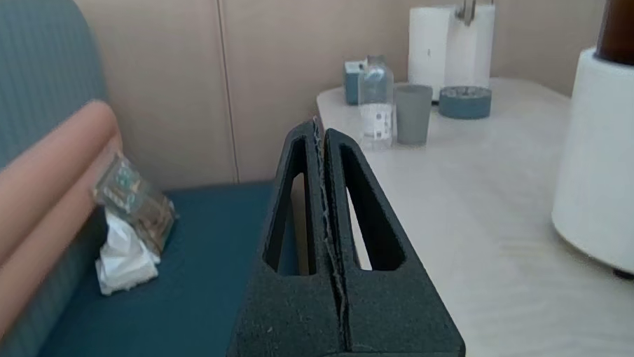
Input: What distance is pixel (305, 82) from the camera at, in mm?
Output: 1458 mm.
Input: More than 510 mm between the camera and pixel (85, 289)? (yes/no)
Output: Yes.
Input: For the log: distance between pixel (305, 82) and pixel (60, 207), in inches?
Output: 32.3 in.
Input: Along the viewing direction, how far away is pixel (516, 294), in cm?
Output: 54.9 cm.
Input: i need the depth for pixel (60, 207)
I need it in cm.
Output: 93.5 cm.
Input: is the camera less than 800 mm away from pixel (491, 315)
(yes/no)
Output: Yes.
